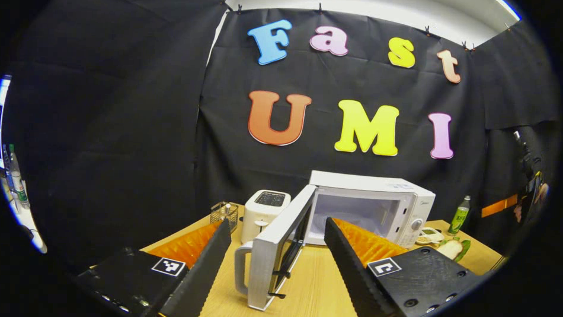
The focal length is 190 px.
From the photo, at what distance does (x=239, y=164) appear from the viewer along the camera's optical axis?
897mm

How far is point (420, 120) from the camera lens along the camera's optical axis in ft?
2.617

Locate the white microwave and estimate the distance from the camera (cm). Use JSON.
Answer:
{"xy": [374, 209], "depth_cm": 60.8}

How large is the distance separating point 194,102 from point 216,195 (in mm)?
541

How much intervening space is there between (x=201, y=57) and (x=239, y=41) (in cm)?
26.0

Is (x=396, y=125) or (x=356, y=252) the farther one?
(x=396, y=125)

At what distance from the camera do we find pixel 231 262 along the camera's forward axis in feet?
1.350

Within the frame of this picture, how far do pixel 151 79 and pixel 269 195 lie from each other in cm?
71.7

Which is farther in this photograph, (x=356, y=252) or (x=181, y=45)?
(x=181, y=45)

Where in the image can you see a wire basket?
(224, 214)

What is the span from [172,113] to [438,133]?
1345 millimetres

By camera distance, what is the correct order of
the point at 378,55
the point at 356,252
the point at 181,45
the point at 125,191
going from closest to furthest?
the point at 356,252, the point at 125,191, the point at 181,45, the point at 378,55

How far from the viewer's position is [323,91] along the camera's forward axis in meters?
0.876

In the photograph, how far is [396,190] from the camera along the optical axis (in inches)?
18.25

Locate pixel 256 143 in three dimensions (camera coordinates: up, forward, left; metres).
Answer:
(0.080, 0.891, 0.120)

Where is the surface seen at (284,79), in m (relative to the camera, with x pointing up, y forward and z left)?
(0.453, 0.884, -0.013)

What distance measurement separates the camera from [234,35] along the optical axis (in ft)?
2.830

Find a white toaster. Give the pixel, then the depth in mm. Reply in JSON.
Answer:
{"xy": [265, 211], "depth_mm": 473}

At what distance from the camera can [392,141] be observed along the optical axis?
2.751 ft

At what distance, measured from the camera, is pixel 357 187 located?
1.578ft
